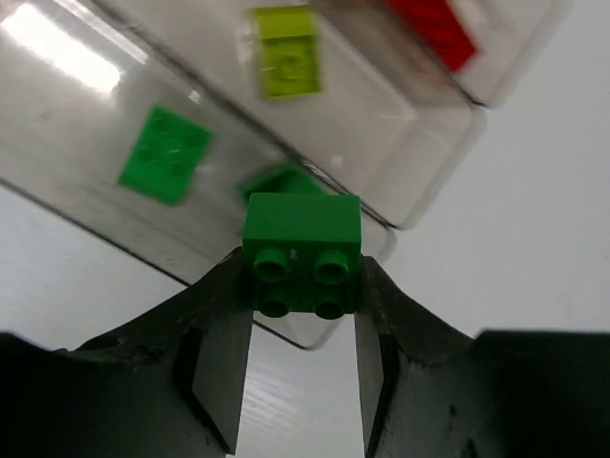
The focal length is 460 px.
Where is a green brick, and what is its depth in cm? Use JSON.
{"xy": [300, 238], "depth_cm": 12.3}
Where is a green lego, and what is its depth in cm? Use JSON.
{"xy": [172, 145], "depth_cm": 22.2}
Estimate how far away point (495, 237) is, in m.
0.343
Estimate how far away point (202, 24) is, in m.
0.238
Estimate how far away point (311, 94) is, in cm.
24.5
